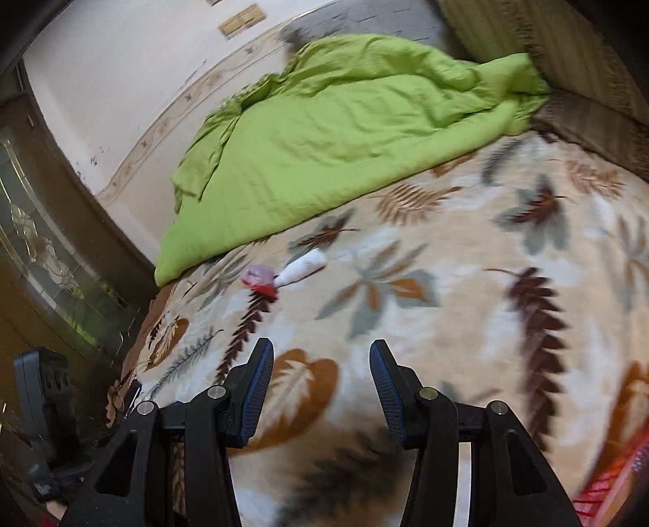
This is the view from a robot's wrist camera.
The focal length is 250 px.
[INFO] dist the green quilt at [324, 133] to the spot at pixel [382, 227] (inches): 12.5
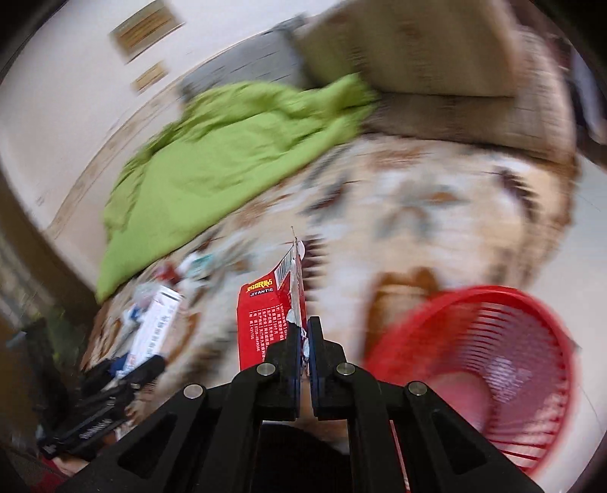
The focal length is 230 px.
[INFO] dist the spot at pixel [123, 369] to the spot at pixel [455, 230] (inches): 16.6
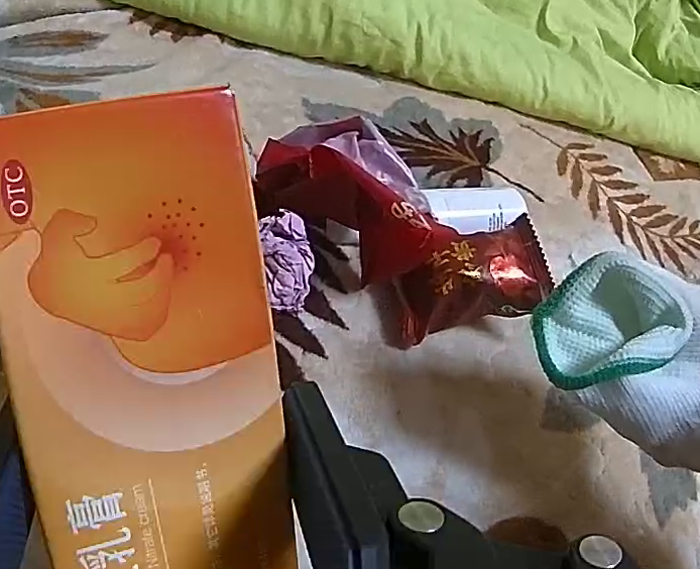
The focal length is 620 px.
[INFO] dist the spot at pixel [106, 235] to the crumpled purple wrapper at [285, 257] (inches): 5.0
